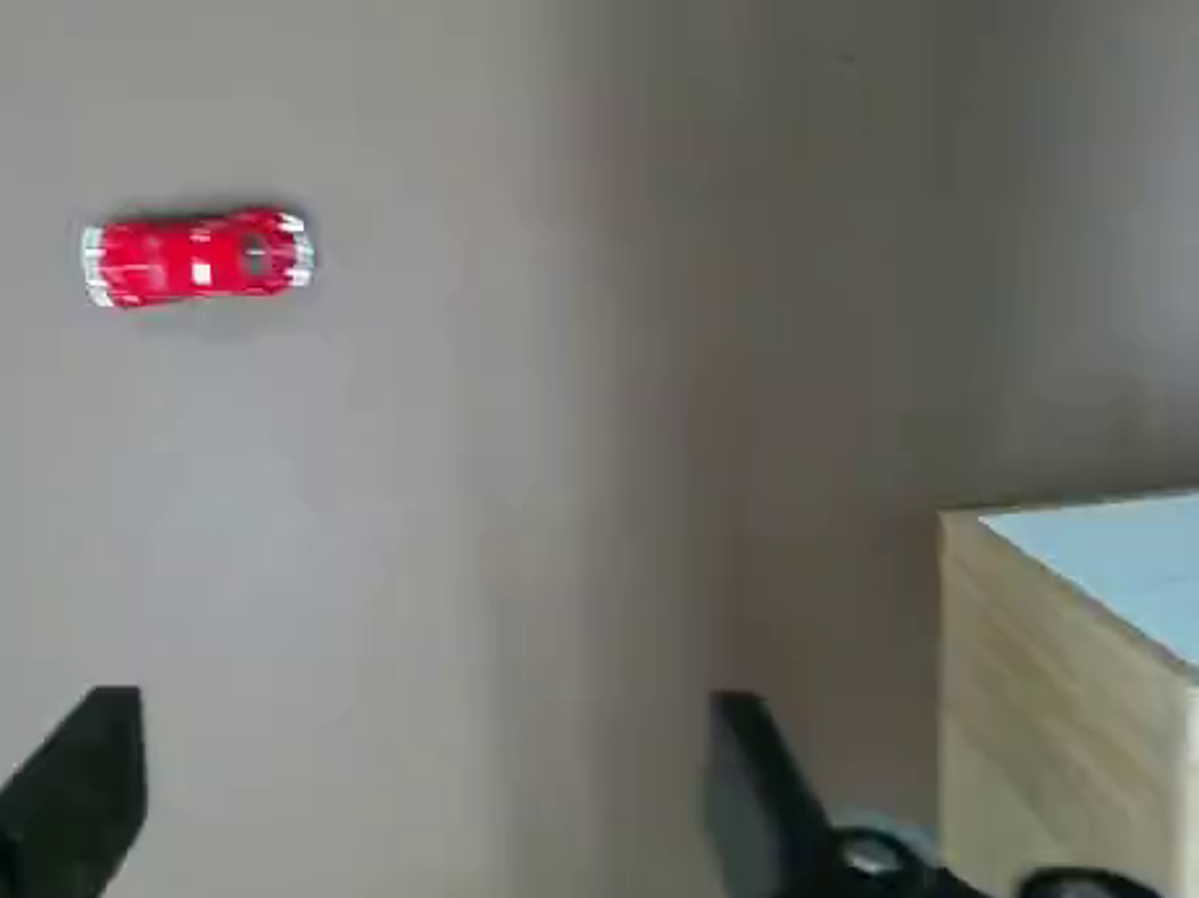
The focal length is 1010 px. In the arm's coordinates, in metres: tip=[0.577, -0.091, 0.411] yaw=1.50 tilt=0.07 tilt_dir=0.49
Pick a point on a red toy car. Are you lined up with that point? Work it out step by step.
Red toy car: pixel (253, 250)
Going straight down, the gripper lands at: (455, 338)
Offset right in the picture ≈ -0.105 m
Offset up in the picture ≈ 0.050 m
Picture right, in the arm's axes = (cos(yaw), sin(yaw)) = (cos(1.50), sin(1.50)) = (0.071, 0.997)
Picture up, in the arm's axes = (-sin(yaw), cos(yaw)) = (-0.997, 0.071)
Move = offset right × picture right + offset up × picture up = -0.105 × (0.071, 0.997) + 0.050 × (-0.997, 0.071) = (-0.057, -0.101) m
New position = tip + move = (0.577, -0.091) + (-0.057, -0.101) = (0.520, -0.192) m
Length of the move = √((-0.057)² + (-0.101)²) = 0.116 m
Lined up (within 0.02 m)? 0.116 ≥ 0.02, so no
